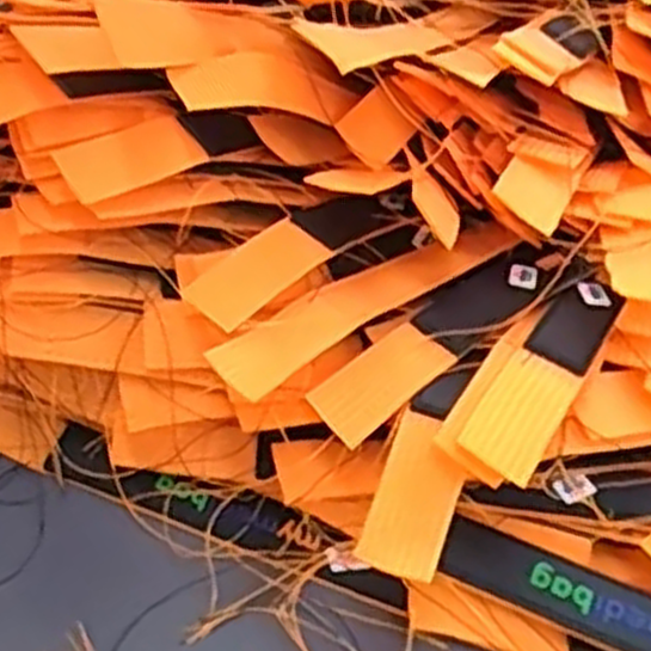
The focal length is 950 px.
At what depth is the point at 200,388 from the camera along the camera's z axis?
11.02 inches

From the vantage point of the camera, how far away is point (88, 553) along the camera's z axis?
0.902 ft

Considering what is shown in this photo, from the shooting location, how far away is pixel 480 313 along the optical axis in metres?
0.293

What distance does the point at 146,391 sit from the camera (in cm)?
27.9

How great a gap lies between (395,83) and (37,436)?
0.160 meters

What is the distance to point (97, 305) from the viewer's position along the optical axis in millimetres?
278

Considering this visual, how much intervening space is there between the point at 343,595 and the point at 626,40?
0.219 m

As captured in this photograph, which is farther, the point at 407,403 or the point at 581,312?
the point at 581,312

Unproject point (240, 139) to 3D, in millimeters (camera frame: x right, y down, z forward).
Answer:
(-27, -59, 297)

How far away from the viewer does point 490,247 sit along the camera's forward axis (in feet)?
1.045

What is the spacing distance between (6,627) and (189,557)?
5.5 cm

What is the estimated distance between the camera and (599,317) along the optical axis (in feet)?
0.996

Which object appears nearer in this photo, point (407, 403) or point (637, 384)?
point (407, 403)

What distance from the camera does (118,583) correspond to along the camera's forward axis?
269 mm

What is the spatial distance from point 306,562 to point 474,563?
0.048m

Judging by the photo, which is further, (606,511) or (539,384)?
(606,511)

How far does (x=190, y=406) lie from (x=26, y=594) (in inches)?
2.75

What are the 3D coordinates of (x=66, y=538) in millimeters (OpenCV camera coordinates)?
(-77, 63, 278)

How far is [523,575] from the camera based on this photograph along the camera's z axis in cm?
28.2

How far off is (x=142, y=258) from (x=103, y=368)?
3.5cm

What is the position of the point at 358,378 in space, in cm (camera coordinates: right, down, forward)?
(0.9, 1.5, 27.5)
